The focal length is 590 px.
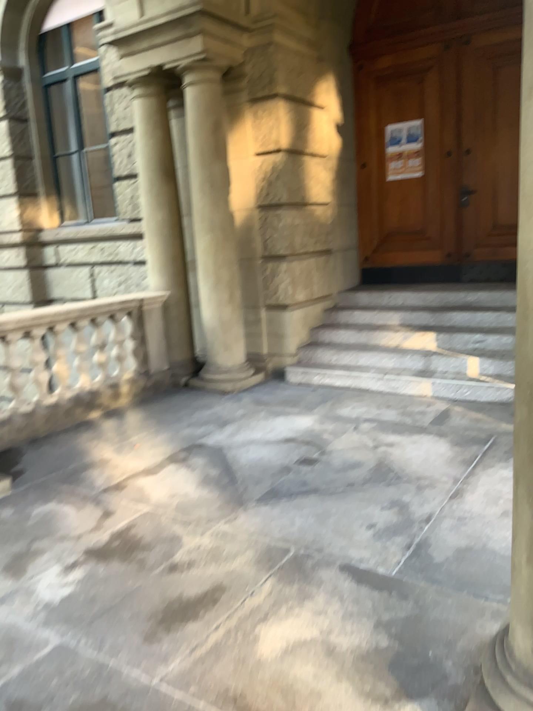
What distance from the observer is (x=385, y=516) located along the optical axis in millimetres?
3105

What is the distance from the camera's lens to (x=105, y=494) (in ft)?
11.8

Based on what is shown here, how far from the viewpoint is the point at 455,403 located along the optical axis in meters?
4.91

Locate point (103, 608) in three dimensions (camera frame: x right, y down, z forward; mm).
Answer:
(-683, 1095, 2496)

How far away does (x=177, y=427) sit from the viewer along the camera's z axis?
4.79m

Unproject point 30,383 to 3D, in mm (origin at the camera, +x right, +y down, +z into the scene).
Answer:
(-1975, 299, 4996)

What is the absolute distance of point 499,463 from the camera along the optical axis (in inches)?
144

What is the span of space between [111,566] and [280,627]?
941 millimetres

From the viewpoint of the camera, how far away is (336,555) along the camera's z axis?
2773mm

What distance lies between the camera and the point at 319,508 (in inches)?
128

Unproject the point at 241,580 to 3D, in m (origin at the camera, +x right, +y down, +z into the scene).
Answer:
(-0.11, 1.03, 2.62)

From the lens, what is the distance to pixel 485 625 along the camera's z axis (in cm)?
221

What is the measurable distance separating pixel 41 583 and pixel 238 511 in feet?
3.47

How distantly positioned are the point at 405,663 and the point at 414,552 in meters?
0.73

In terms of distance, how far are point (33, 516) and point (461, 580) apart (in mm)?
2320

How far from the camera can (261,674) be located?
206 cm

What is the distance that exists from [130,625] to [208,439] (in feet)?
7.08
